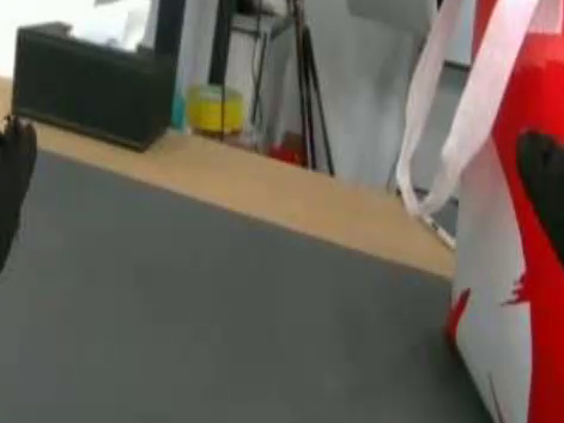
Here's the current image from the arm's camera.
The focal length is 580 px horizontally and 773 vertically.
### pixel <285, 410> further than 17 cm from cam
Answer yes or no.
yes

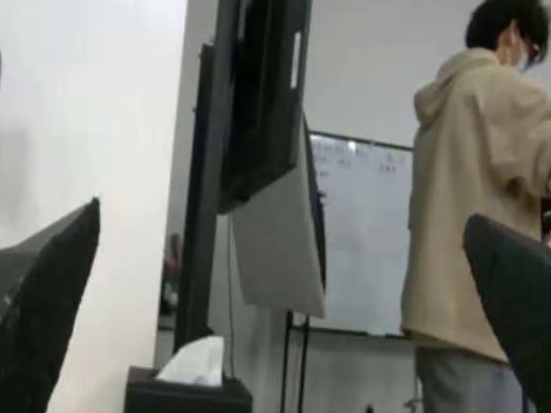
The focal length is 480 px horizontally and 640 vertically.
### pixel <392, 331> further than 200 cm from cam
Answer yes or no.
yes

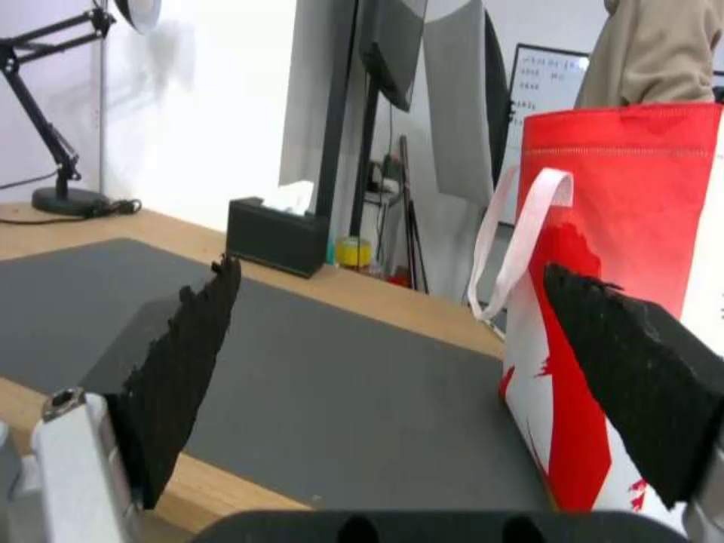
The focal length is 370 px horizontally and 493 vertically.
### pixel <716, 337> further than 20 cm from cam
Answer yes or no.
yes

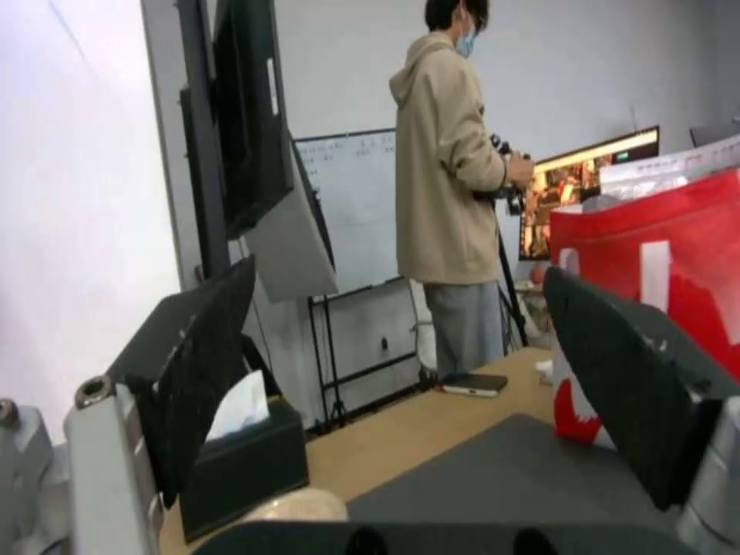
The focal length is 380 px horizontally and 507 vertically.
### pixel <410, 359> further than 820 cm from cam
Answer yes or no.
no

